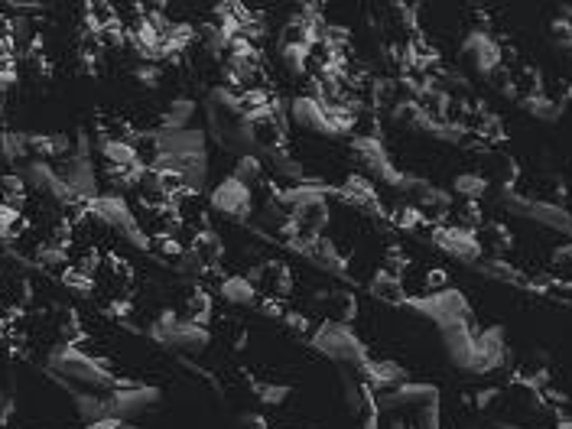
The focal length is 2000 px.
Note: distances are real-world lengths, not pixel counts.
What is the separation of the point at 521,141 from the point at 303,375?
20.8 feet

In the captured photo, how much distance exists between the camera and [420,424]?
10.1 meters

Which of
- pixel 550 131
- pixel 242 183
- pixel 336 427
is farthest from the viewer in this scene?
pixel 550 131

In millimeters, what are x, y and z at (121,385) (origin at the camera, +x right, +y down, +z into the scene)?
(-783, 817, 9671)

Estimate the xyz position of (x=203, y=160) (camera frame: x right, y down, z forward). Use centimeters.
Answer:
(-66, -43, 1609)

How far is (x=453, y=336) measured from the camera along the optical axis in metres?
10.2

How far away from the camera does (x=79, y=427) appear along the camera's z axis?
8858 millimetres

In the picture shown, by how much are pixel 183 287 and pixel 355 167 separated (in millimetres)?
3740

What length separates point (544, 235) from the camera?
12.3 meters

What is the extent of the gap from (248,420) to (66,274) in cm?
307

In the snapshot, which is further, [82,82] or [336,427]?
[82,82]

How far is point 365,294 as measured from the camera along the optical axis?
10523mm

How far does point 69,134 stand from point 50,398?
22.9 ft

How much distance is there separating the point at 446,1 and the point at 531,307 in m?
11.1

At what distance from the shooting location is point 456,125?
50.7 feet

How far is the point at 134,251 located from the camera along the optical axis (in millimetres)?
10983

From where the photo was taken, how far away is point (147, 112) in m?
16.8

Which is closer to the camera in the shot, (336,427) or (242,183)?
(336,427)

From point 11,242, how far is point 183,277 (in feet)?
6.29

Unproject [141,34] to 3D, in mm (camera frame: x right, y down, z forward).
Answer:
(-1267, -1589, 17726)

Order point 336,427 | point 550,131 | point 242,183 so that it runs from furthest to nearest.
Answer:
point 550,131, point 242,183, point 336,427

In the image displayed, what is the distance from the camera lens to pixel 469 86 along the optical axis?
1661 centimetres

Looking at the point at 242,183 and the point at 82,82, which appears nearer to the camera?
the point at 242,183
